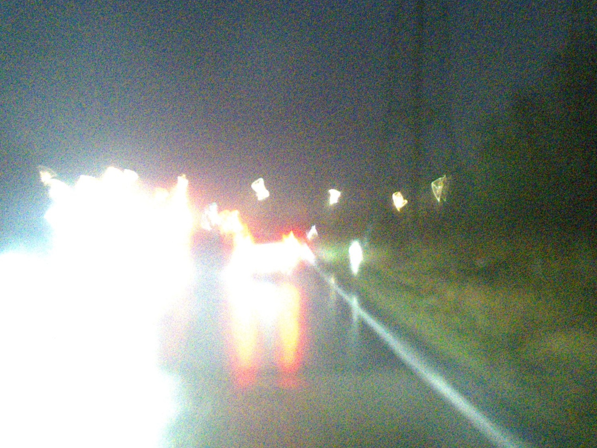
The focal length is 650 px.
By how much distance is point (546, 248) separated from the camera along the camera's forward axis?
714 inches

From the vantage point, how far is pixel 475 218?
25409mm

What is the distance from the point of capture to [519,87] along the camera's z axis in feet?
159

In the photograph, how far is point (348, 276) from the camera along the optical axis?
21.0m

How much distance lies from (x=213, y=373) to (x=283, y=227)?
11366mm

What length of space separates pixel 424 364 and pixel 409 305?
18.9 ft

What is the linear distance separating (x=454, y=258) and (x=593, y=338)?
61.7ft

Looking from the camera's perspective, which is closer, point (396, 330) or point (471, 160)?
point (396, 330)

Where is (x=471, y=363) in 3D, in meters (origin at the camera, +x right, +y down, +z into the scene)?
(2.05, 1.58, 7.78)

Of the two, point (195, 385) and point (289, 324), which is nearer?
point (195, 385)

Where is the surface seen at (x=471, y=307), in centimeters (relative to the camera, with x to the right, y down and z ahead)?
(345, 158, 1307)

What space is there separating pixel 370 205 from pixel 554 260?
99.3 feet

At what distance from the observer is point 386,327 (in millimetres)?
10376

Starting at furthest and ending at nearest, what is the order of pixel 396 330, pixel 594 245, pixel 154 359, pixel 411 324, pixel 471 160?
pixel 471 160 → pixel 594 245 → pixel 411 324 → pixel 396 330 → pixel 154 359

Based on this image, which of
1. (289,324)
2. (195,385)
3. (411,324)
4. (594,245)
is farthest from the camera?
(289,324)

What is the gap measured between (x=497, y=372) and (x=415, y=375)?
3.43 ft

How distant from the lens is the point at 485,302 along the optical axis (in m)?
13.1

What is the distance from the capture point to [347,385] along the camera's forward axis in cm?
645

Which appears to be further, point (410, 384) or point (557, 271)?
point (557, 271)

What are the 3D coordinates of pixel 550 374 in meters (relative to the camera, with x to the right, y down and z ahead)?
(2.76, 1.57, 7.18)

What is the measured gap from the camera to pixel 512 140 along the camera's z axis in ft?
71.1

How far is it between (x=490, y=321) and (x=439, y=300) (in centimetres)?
312

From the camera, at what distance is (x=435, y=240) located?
33.7 meters
